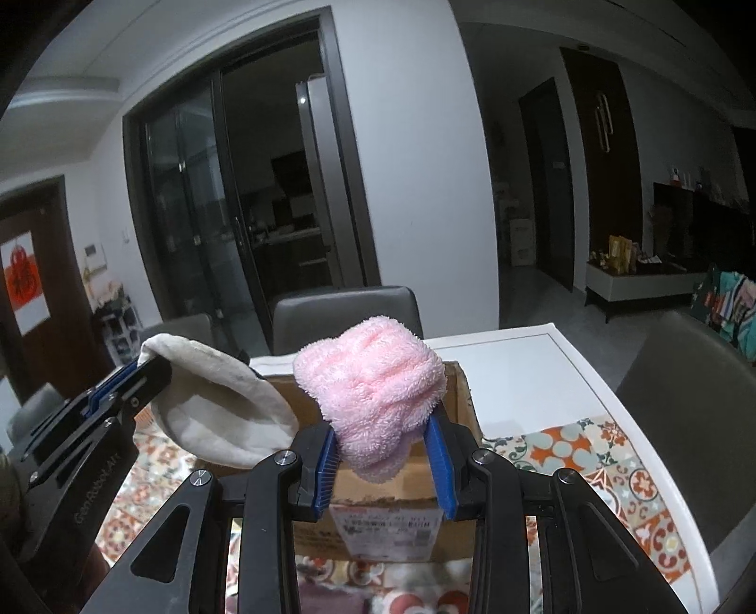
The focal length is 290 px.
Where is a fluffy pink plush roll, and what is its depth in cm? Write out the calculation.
Position in the image: (373, 380)
Endpoints: (331, 422), (440, 358)
Size in pixels = sqrt((440 - 331)**2 + (422 - 358)**2) = 126 px
Actual size ~ 4.7 cm
Distance from the camera = focal length * actual size / size in pixels = 290 * 4.7 / 126 = 10.8 cm
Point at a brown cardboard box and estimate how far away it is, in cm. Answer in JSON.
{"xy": [313, 540], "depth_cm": 19.6}
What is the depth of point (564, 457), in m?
0.287
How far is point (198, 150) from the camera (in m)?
1.244
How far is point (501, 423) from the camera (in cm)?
37.1
